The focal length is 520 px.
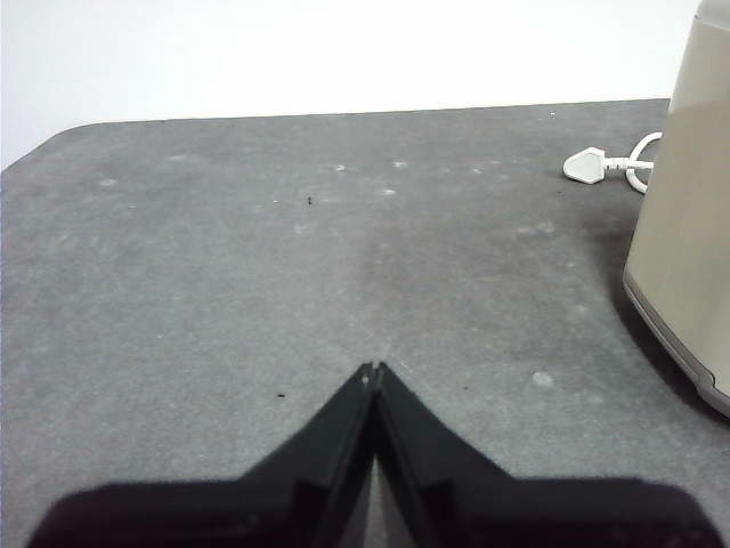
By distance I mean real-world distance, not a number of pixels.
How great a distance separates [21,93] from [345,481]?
792 millimetres

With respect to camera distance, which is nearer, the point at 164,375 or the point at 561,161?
the point at 164,375

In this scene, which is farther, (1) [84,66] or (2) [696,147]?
(1) [84,66]

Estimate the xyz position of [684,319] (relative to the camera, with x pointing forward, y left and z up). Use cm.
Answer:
(25.9, -15.5, -2.2)

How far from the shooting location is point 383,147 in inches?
23.31

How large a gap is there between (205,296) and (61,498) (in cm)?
15.4

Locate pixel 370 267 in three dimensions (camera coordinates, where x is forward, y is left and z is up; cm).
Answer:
(38.3, 0.3, 0.5)

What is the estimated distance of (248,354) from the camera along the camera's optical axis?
307mm

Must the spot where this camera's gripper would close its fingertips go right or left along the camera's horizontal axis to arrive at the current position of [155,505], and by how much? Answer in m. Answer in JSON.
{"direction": "left", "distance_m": 0.023}

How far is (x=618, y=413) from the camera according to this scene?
26.4 centimetres

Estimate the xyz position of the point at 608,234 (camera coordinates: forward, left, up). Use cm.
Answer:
(41.4, -18.7, 3.2)

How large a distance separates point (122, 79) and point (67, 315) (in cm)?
45.3

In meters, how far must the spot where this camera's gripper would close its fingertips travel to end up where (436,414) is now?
0.14

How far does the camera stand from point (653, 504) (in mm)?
53

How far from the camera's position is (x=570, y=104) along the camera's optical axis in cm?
70.4

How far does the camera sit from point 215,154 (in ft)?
1.94

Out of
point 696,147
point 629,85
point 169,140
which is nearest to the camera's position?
point 696,147

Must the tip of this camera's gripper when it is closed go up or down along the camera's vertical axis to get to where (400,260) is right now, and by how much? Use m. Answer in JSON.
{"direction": "up", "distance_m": 0.037}

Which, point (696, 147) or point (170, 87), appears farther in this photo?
point (170, 87)

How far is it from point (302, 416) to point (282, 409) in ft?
0.04

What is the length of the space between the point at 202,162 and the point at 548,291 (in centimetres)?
39.9

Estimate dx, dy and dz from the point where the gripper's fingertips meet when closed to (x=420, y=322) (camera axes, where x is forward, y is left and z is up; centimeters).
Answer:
(19.5, -3.0, -0.3)

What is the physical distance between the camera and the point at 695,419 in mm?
259

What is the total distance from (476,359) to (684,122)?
0.528ft

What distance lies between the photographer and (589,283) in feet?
1.18

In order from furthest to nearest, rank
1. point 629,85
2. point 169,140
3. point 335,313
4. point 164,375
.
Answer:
point 629,85 → point 169,140 → point 335,313 → point 164,375

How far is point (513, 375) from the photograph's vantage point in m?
0.29
